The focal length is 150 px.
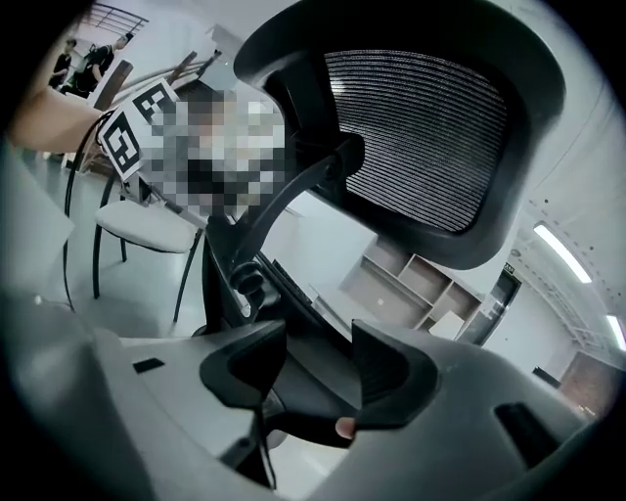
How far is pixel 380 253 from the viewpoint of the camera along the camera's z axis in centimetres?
109.1

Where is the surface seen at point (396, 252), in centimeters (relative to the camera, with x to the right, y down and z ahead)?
(60.0, 2.5, 101.9)

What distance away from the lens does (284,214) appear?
1.339m

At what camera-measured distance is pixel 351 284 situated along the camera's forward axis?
118.6 cm

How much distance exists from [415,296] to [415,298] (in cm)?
2.1

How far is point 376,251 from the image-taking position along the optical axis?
111.0 centimetres

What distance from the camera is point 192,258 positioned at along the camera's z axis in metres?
0.551

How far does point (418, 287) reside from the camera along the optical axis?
2.929 feet

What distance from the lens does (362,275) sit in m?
1.155

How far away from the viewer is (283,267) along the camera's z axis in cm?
158.5

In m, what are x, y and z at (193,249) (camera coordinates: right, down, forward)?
(-0.530, -0.003, 0.532)

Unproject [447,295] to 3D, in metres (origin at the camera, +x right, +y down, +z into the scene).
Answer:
(0.855, 0.296, 0.751)

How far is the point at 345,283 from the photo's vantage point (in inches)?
46.75
